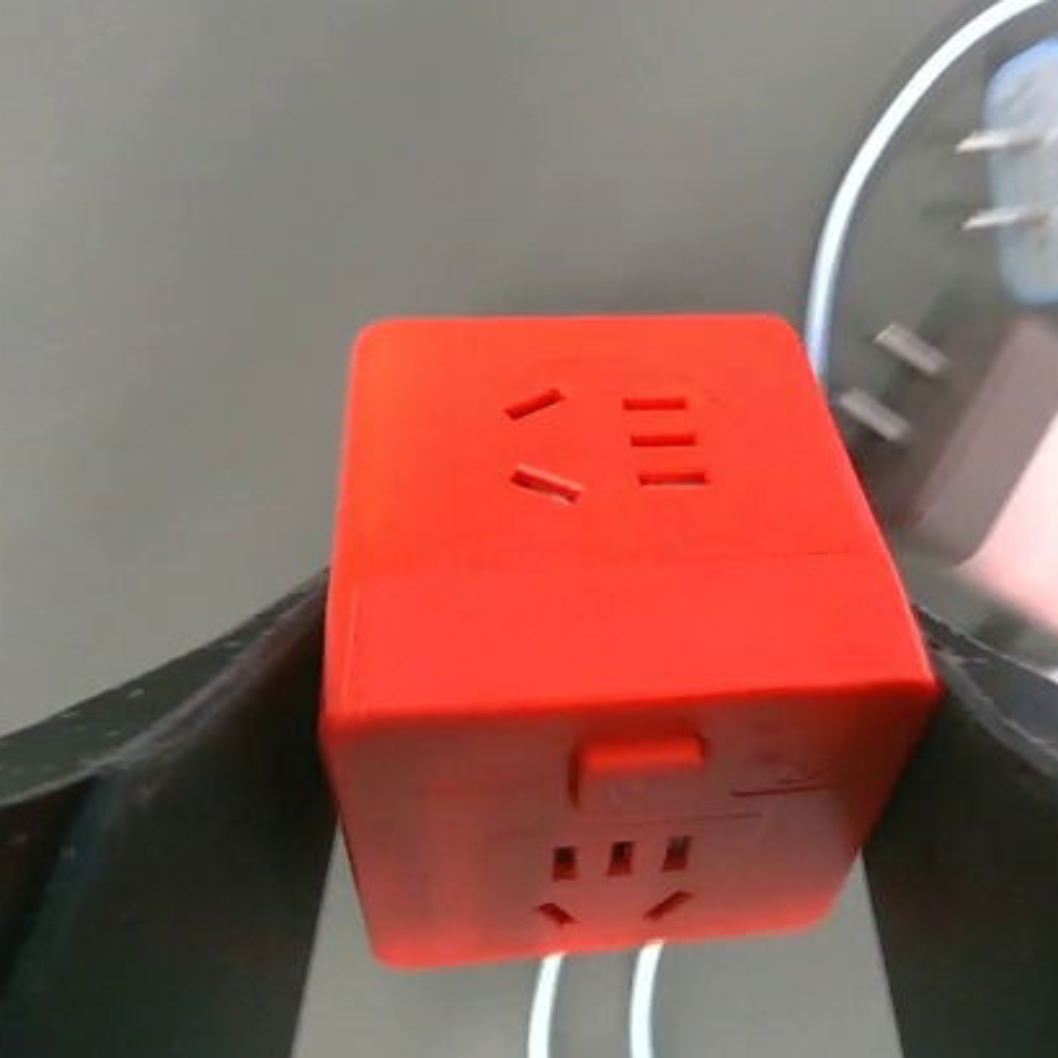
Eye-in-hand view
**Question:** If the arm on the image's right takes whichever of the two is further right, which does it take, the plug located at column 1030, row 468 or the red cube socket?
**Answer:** the plug

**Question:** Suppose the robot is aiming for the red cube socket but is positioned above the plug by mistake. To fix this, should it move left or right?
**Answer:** left

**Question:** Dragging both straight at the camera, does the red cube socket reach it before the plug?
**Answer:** yes

